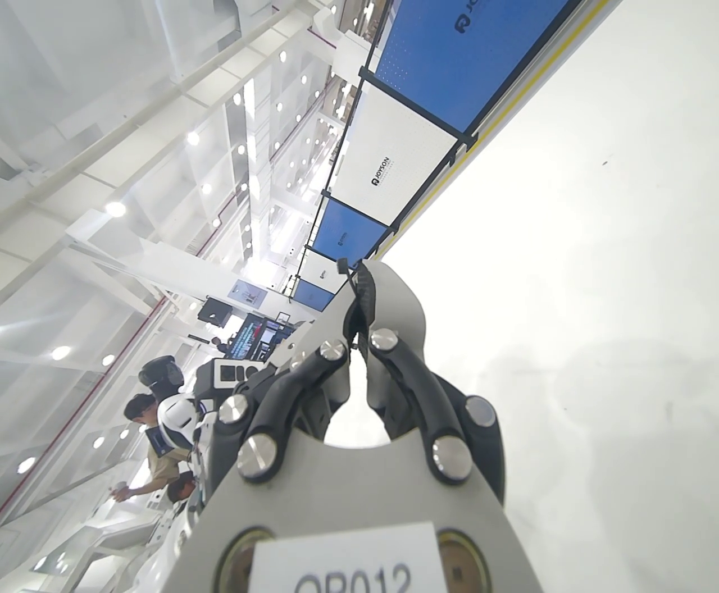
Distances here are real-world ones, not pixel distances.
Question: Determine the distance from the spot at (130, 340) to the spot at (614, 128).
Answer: approx. 27.9 ft

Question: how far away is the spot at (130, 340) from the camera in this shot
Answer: approx. 20.0 ft

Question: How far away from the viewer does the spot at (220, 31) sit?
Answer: approx. 18.7 ft

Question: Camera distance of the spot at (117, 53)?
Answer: approx. 13.8 ft

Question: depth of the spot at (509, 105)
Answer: approx. 5.9 ft

